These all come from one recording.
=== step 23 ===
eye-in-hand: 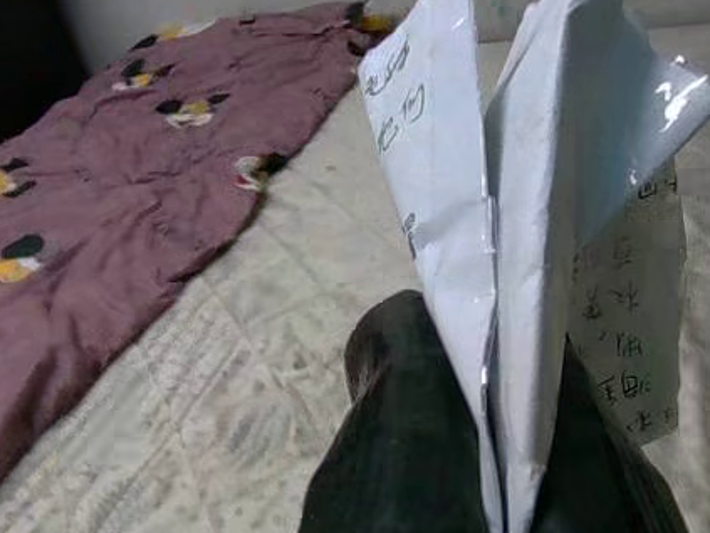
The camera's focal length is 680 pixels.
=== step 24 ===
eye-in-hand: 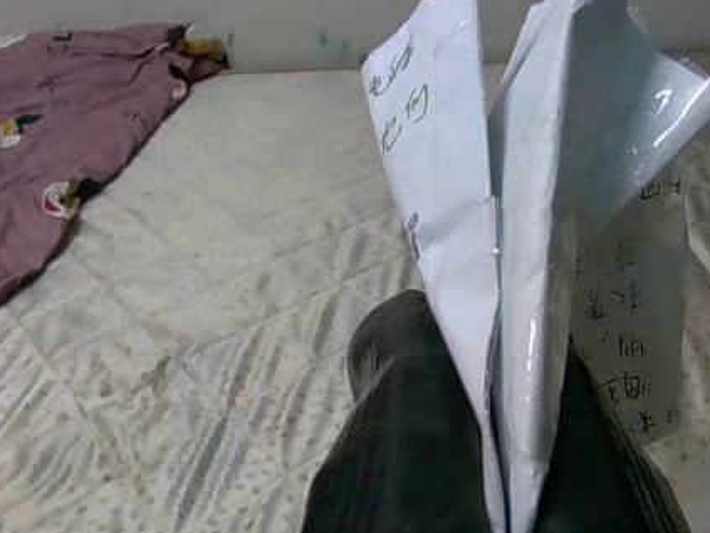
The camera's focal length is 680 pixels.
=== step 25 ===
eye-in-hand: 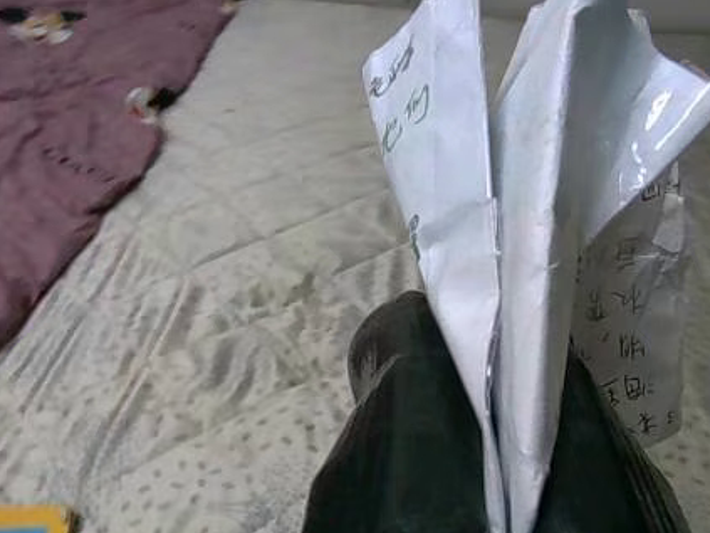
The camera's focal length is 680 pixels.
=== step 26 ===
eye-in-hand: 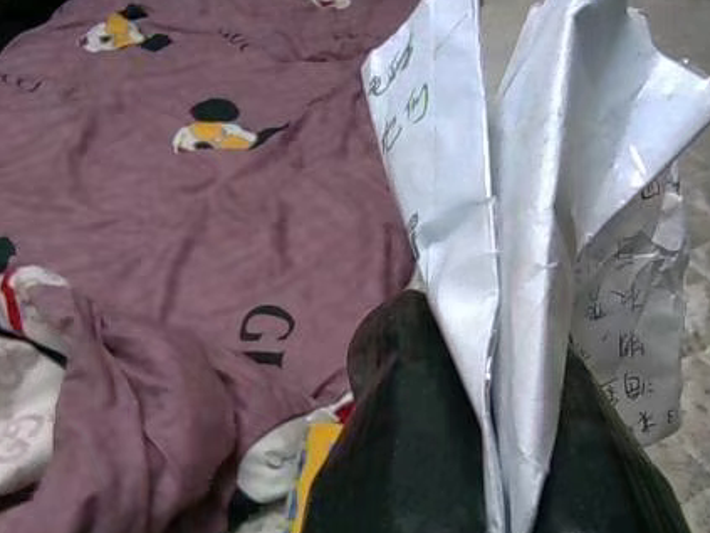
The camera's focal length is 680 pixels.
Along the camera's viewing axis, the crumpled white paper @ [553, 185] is 67 mm out.
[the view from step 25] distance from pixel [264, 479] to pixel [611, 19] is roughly 483 mm
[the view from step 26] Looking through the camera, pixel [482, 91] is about 78 mm away.
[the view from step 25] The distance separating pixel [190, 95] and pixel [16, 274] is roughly 439 mm.
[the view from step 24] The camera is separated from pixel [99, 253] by 888 mm.
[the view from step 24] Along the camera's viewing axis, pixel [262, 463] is 566 mm out.
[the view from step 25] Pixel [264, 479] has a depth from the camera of 508 mm.
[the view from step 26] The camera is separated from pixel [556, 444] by 60 mm.
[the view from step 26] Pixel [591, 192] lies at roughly 79 mm from the camera.
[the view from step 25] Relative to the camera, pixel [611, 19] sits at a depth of 72 mm.
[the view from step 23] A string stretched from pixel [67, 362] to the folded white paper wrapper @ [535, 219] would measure 685 mm.
